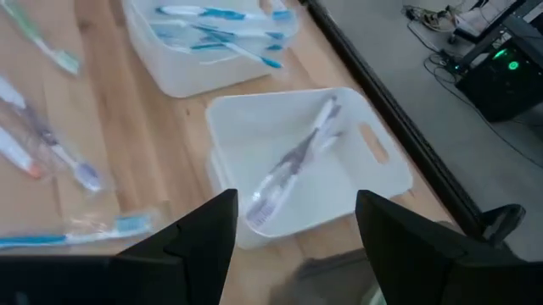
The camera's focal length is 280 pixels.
Comparing pixel 109,236 and pixel 231,146, the more distant object is pixel 231,146.
Comparing pixel 440,69 and pixel 351,217, the more distant object is pixel 440,69.
Comparing pixel 399,19 and pixel 161,206, the more distant object is pixel 399,19.
